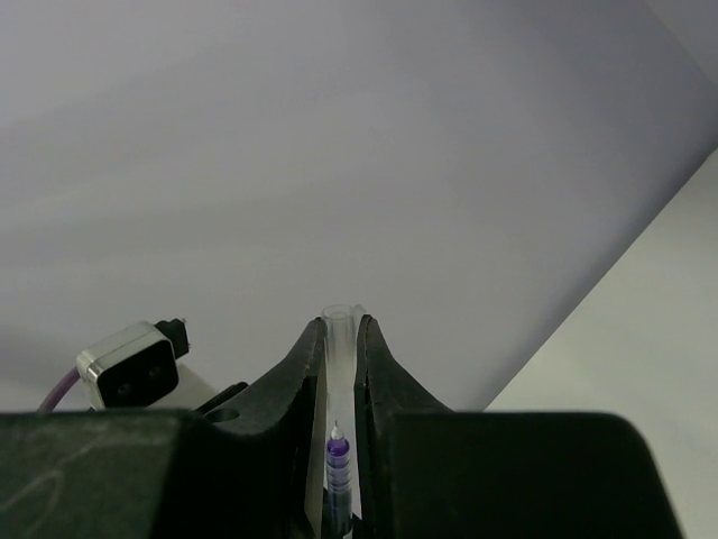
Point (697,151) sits 616 millimeters from the camera.
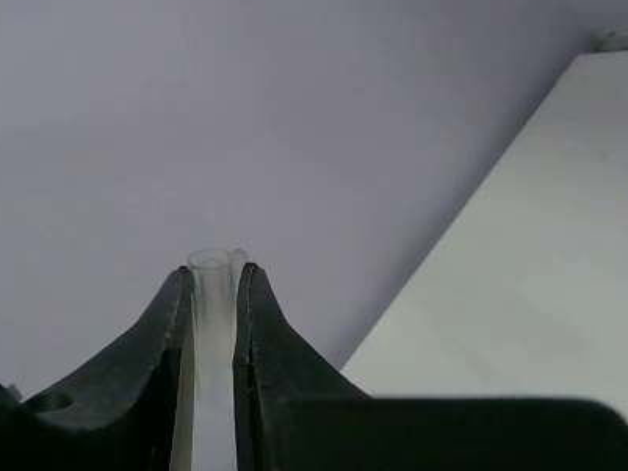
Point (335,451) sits 34 millimeters from the camera.
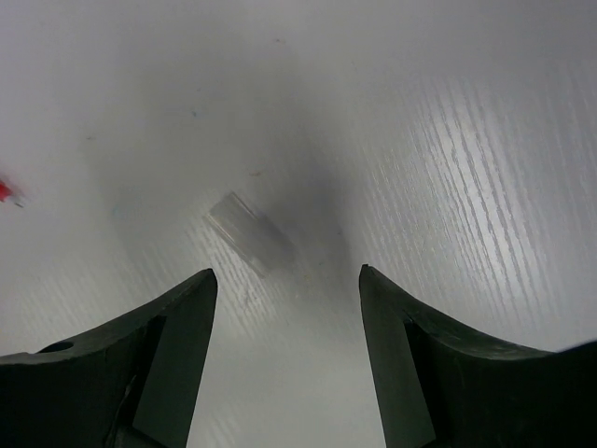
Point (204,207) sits 177 millimeters from the camera.
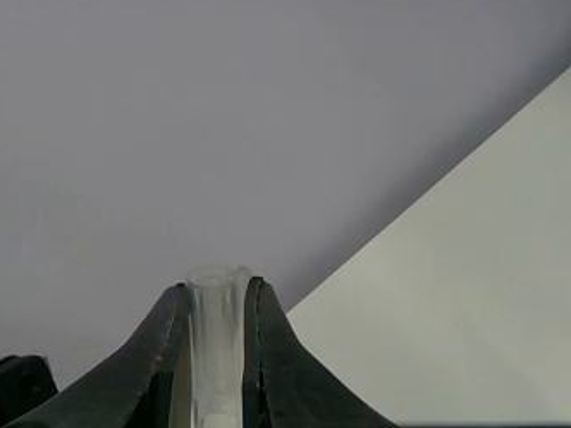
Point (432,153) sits 650 millimeters from the camera.
